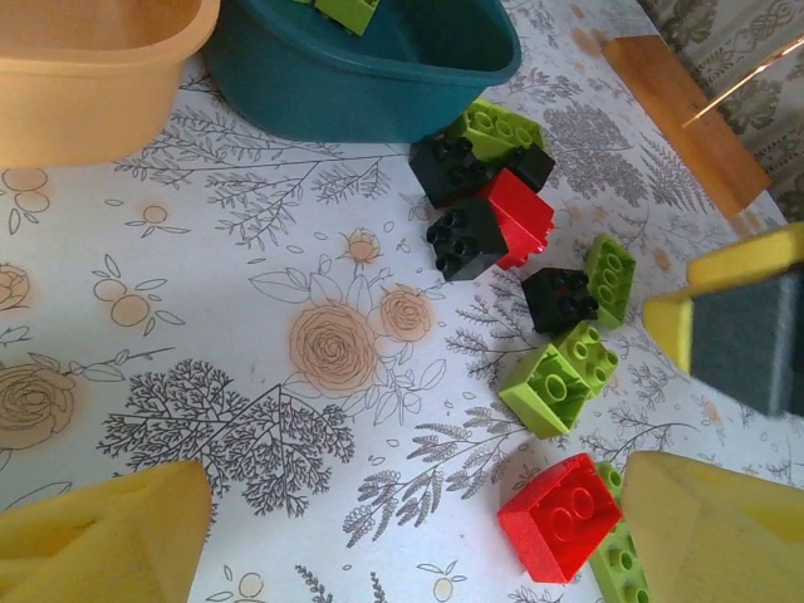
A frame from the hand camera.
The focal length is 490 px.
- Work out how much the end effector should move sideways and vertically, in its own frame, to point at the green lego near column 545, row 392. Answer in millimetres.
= 62 to the right; 65 down
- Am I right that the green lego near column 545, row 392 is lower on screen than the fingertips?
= no
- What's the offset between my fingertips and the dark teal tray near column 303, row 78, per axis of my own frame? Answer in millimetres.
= 44 to the left; 67 up; 149 forward
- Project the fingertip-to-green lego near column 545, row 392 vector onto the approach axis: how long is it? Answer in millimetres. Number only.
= 117
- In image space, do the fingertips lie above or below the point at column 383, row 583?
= above
